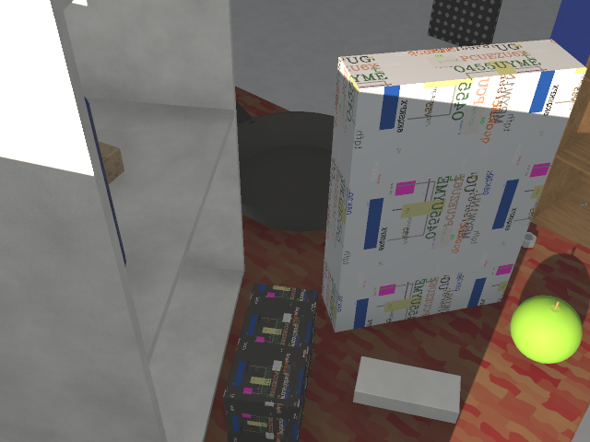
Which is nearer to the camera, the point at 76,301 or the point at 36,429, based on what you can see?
the point at 76,301

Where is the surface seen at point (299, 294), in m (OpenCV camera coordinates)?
(0.004, 0.071, 0.592)

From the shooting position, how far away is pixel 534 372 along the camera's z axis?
62.3 cm

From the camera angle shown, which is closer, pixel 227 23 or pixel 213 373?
pixel 227 23

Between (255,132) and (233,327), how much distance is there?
0.338 meters

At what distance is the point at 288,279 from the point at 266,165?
0.221 m

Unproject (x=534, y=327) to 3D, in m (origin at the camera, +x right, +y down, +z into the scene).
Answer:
(0.239, 0.106, 0.599)

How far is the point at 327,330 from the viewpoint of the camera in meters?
0.661

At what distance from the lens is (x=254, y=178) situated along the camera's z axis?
85.2 cm

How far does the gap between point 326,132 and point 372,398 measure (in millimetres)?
444

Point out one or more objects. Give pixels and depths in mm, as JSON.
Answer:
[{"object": "box", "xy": [438, 174], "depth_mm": 538}]

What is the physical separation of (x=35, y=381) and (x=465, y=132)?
0.374 metres

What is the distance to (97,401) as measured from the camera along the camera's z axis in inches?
15.14

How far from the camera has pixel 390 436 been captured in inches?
22.36

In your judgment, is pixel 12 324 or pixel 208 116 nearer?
pixel 12 324

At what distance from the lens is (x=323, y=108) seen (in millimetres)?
2248

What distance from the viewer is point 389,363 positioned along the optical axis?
605mm

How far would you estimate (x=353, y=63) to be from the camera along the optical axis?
492 mm
